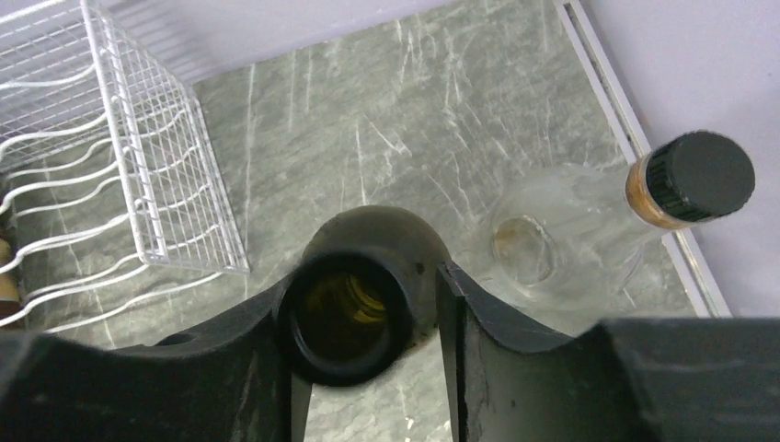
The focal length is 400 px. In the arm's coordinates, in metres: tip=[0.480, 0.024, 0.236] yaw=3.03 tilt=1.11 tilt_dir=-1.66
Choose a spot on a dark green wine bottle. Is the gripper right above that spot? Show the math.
Dark green wine bottle: at (356, 304)
Where the gripper would land: (381, 269)
Gap right in the image: about -0.006 m
Gap up in the image: about -0.013 m
Image right, in the arm's axes = (cos(yaw), sin(yaw)) = (cos(3.03), sin(3.03)) = (-0.994, 0.111)
Image up, in the arm's axes = (-sin(yaw), cos(yaw)) = (-0.111, -0.994)
Move = gap right * image right + gap up * image up = -0.006 * (-0.994, 0.111) + (-0.013) * (-0.111, -0.994) = (0.007, 0.012) m
Goal = tip + move = (0.480, 0.024) + (0.007, 0.012) = (0.487, 0.036) m
Distance to move = sqrt(0.007^2 + 0.012^2) = 0.014 m
Lined up (within 0.02 m)? 0.014 < 0.02, so yes
